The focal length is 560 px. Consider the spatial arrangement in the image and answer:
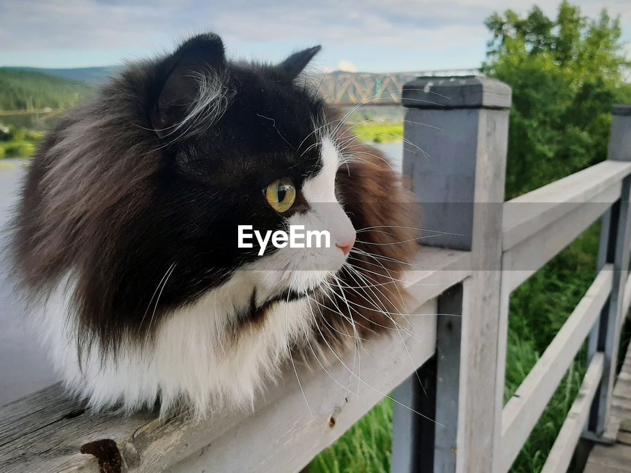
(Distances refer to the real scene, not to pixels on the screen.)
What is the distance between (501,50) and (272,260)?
6863 mm

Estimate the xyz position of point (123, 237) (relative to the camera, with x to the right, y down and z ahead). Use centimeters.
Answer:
(-17, 0, 50)

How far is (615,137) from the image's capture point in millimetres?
2039

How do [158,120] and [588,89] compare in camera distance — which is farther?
[588,89]

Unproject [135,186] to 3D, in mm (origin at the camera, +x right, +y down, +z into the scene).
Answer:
(-158, -44, 505)

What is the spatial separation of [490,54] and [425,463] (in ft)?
21.4

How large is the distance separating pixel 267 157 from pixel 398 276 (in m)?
0.26

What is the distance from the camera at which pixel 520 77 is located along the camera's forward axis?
542 cm

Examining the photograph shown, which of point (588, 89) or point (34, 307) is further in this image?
point (588, 89)

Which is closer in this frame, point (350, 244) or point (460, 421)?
point (350, 244)

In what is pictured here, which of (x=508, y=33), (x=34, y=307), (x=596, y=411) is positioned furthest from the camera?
(x=508, y=33)

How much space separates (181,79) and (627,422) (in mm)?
2148

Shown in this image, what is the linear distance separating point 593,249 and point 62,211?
16.9 feet

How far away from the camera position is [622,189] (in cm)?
200

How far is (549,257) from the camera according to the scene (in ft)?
4.06

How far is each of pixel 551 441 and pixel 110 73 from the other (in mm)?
2122

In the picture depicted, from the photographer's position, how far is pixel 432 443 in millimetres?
953

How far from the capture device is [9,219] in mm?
687

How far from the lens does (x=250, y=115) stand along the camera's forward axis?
0.53 m

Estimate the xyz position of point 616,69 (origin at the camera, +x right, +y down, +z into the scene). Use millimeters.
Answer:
(3669, -2036, 6726)

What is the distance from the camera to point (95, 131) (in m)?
0.53

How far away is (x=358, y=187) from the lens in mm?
692

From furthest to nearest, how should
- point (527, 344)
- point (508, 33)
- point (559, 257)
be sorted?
point (508, 33) → point (559, 257) → point (527, 344)
